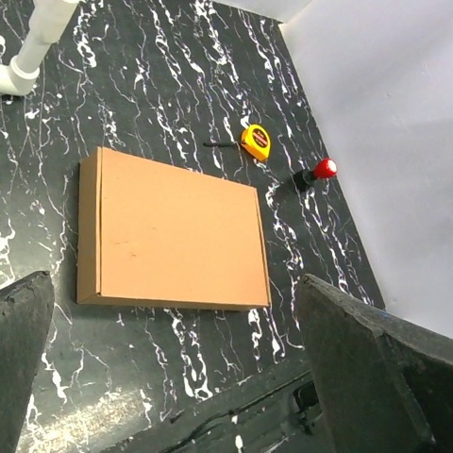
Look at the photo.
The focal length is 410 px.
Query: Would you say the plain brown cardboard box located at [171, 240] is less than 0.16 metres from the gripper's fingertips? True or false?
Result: False.
